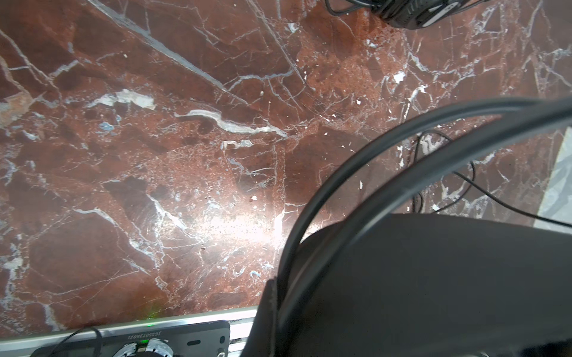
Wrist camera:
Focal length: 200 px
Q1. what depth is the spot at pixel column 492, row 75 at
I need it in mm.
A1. Around 367 mm.

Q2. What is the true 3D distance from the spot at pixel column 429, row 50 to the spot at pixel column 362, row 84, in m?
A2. Around 0.133 m.

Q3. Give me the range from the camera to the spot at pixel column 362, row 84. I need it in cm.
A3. Around 28.0 cm.

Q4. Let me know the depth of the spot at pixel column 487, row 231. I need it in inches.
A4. Around 2.6 in.

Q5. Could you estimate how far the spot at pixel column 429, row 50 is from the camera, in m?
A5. Around 0.308 m.

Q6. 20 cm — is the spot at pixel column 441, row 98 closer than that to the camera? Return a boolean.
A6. False

